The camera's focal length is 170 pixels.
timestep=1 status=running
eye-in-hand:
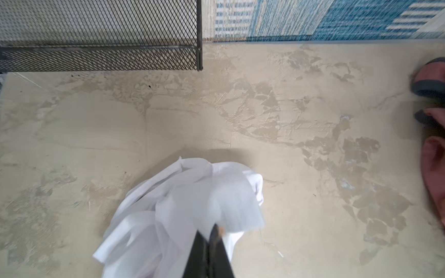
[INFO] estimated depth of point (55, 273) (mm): 211
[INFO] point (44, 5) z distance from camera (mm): 228
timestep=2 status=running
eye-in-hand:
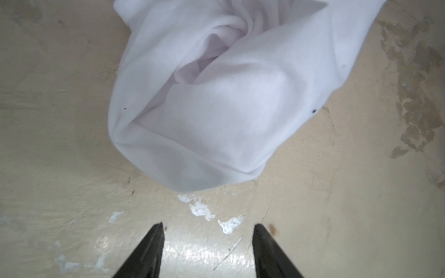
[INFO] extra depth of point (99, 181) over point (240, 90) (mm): 45
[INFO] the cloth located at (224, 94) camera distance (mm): 93
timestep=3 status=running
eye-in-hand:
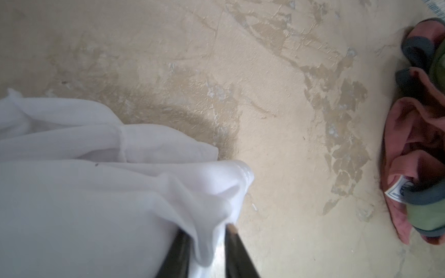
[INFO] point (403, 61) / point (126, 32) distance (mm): 415
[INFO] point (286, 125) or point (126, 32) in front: point (126, 32)
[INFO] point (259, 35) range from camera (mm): 170
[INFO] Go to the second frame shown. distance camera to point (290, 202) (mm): 198
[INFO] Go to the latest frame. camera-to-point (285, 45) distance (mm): 186
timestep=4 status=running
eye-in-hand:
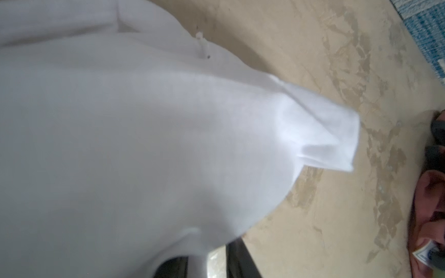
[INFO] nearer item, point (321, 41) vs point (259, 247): point (259, 247)
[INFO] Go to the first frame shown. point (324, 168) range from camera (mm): 280
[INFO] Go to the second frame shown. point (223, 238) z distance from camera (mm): 173
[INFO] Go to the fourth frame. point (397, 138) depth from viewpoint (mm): 289
